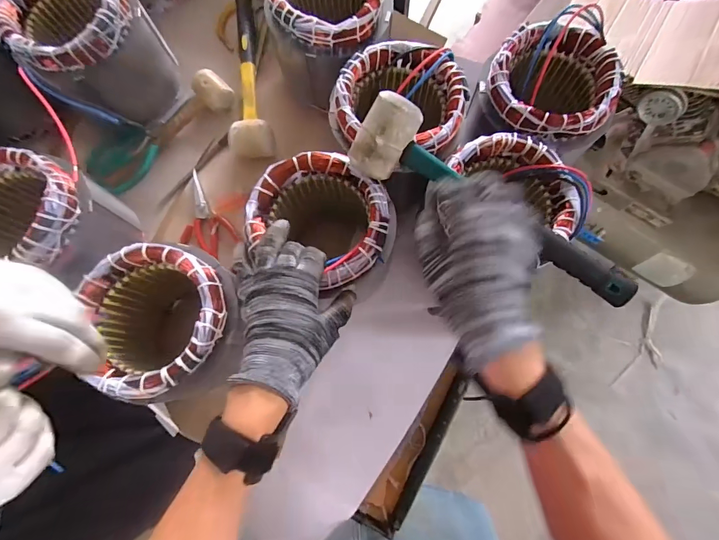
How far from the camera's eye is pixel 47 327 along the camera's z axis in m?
0.273

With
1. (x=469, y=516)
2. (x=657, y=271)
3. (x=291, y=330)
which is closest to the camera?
(x=291, y=330)

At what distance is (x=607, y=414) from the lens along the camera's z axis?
1.267 meters

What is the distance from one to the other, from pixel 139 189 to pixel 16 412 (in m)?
0.358

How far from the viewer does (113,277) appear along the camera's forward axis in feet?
1.272

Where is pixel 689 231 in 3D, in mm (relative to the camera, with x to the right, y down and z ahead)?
(894, -104, 1003)

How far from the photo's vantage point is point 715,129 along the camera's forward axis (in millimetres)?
738

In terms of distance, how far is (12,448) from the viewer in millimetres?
251

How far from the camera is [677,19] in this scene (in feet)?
2.316

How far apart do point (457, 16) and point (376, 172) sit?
1.599 metres

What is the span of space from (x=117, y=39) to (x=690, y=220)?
4.253ft

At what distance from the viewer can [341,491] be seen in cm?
44.4

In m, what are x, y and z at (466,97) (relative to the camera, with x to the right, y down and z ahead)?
(0.115, -0.185, 0.402)

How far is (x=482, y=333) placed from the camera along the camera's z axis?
27.5cm

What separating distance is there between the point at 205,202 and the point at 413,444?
1.390ft

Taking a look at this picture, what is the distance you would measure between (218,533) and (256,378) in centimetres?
10.5

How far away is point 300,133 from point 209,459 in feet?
1.651

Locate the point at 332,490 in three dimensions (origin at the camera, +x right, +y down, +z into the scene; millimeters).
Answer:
(-31, 254, 443)

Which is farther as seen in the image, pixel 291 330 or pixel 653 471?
pixel 653 471

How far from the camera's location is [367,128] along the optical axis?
1.119 ft

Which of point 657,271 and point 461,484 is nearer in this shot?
point 657,271

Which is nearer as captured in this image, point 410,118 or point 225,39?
point 410,118

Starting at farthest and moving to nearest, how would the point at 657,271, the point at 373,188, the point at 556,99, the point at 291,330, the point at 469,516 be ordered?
the point at 657,271, the point at 469,516, the point at 556,99, the point at 373,188, the point at 291,330
